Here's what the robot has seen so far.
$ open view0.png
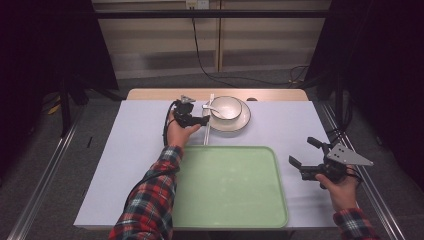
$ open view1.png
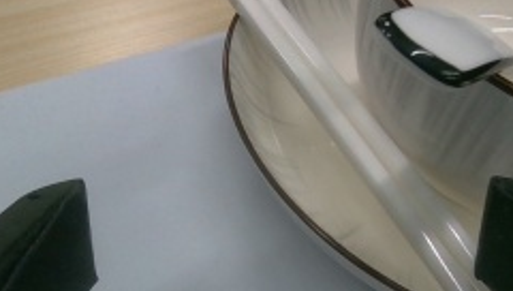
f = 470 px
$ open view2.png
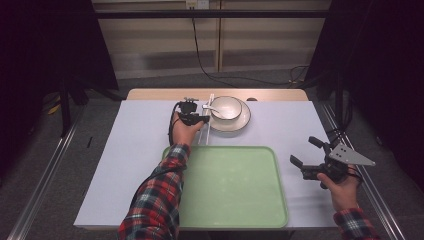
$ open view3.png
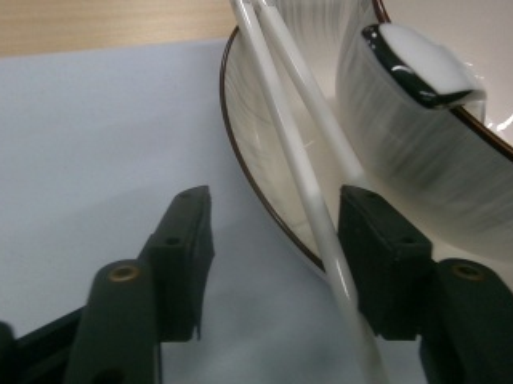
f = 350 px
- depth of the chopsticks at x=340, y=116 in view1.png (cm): 13.1
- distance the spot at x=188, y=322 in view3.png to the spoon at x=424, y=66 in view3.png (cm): 6.4
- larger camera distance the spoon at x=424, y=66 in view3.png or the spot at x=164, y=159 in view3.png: spot at x=164, y=159 in view3.png
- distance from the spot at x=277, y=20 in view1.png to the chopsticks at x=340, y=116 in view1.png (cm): 4.4
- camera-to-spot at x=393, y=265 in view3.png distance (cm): 6.9
